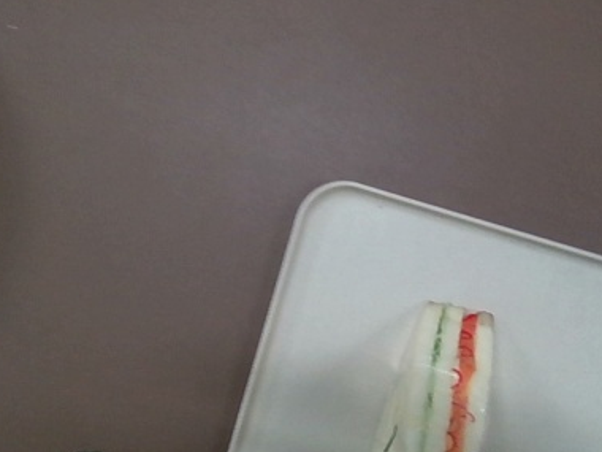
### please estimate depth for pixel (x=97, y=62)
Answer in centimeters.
46.0

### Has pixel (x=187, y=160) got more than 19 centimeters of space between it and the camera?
Yes.

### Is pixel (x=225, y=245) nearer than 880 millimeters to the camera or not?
Yes.

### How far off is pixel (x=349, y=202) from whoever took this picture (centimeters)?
43.4

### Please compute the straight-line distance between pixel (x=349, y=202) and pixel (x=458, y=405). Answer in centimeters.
15.7

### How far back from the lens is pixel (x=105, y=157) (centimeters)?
45.7

